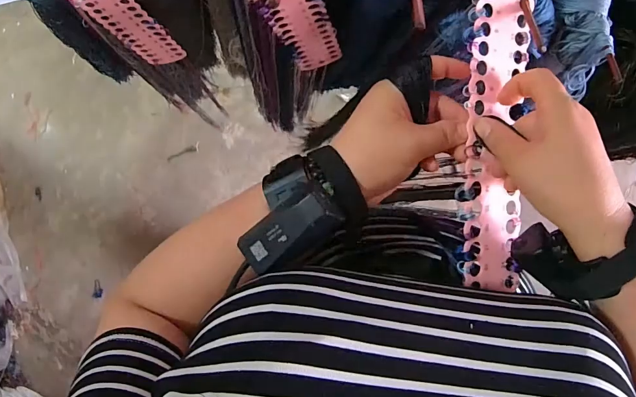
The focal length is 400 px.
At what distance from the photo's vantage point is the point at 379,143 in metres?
0.274

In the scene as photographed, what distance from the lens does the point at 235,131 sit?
133.2cm

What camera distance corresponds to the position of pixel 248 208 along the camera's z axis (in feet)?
0.957

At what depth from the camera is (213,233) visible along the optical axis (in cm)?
29.3

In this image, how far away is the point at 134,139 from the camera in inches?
50.85

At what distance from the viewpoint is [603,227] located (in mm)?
207

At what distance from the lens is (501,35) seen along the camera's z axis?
273 mm

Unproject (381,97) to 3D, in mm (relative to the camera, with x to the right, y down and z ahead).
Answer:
(46, -74, 284)

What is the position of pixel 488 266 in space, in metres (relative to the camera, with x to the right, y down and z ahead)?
(0.133, 0.057, 0.294)

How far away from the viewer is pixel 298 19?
37.8 cm

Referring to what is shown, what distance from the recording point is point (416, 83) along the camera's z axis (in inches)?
11.23
